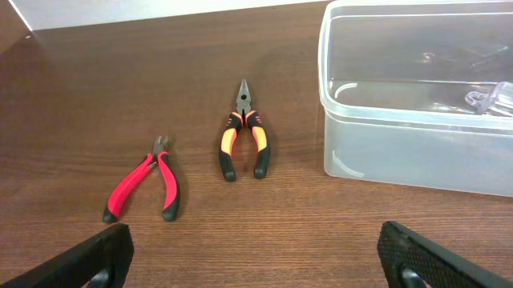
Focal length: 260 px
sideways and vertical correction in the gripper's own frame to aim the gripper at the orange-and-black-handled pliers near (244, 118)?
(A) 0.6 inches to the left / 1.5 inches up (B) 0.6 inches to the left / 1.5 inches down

B

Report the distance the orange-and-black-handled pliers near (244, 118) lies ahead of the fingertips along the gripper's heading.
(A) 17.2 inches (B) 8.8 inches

B

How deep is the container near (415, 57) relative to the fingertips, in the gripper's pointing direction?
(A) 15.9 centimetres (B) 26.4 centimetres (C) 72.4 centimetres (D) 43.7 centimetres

B

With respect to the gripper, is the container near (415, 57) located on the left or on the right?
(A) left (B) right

B

